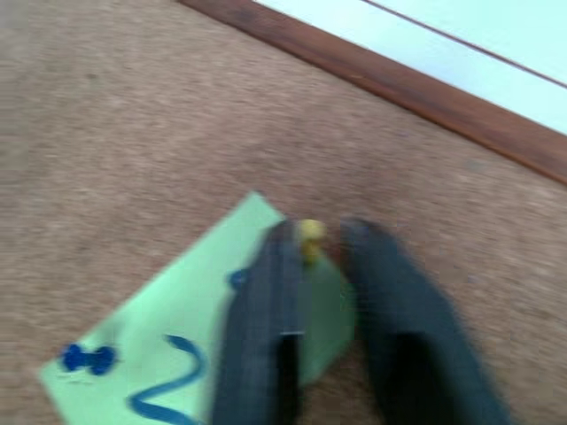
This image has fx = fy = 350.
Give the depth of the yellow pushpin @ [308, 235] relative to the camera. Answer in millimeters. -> approximately 95 millimeters
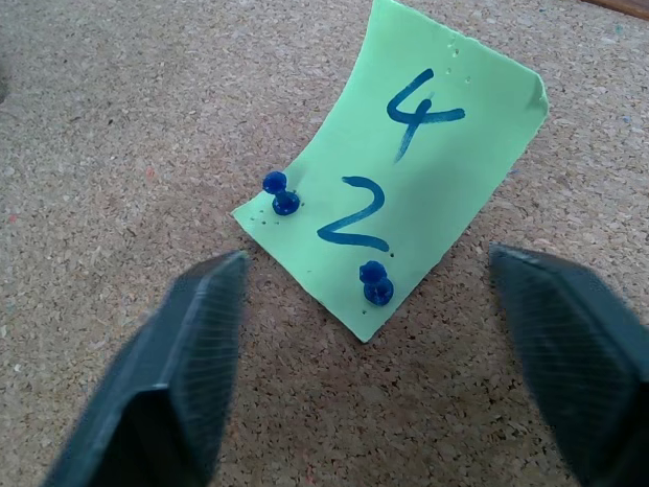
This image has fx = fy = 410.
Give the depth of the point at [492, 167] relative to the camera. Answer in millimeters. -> approximately 122 millimeters
